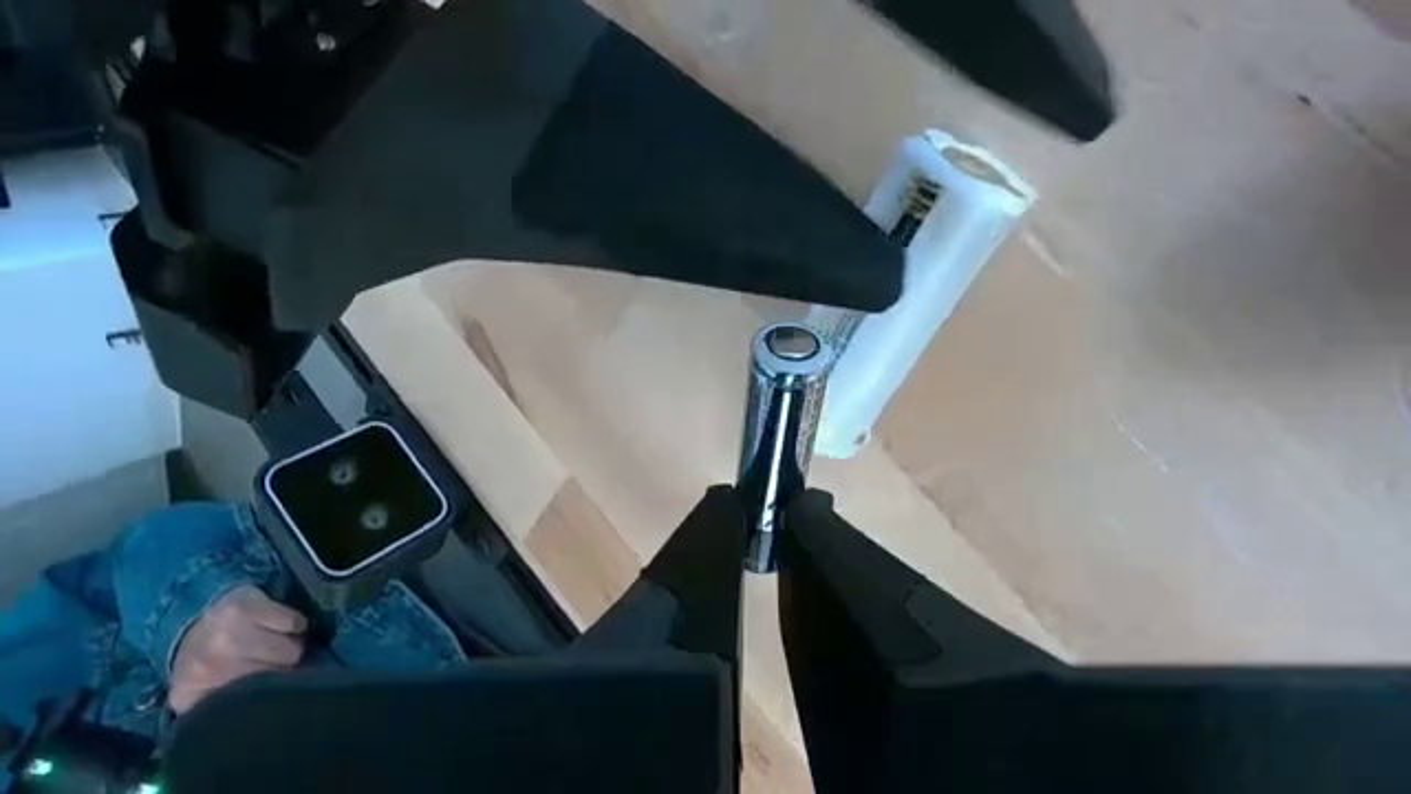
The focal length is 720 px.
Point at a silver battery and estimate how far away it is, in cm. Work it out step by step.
Location: (790, 356)
Edges: (767, 569), (795, 325)
Span in the image = sqrt((795 - 767)^2 + (569 - 325)^2) = 246 px
Real span: about 3.2 cm
Depth = focal length * real span / span in the image = 720 * 3.2 / 246 = 9.4 cm
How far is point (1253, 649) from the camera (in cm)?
11.3
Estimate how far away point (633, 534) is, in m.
0.200
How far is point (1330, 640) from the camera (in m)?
0.106
